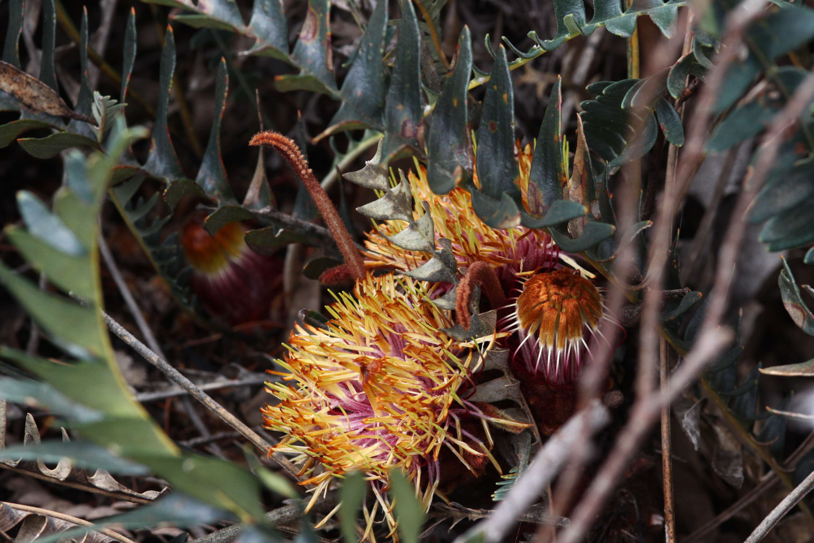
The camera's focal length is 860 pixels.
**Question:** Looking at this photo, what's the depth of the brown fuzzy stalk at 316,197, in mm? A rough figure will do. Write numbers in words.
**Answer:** Two hundred sixteen millimetres

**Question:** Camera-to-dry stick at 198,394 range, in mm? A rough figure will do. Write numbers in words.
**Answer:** Two hundred fourteen millimetres

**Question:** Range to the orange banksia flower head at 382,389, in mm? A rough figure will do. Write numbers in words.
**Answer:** Two hundred one millimetres

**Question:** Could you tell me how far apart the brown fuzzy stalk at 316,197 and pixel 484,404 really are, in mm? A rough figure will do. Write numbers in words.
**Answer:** Sixty-six millimetres

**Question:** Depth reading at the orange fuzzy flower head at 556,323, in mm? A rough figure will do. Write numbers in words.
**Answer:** One hundred ninety-nine millimetres

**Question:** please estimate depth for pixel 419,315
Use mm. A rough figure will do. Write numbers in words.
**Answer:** Two hundred five millimetres

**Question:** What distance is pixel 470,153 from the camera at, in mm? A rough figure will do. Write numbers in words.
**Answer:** One hundred ninety-six millimetres

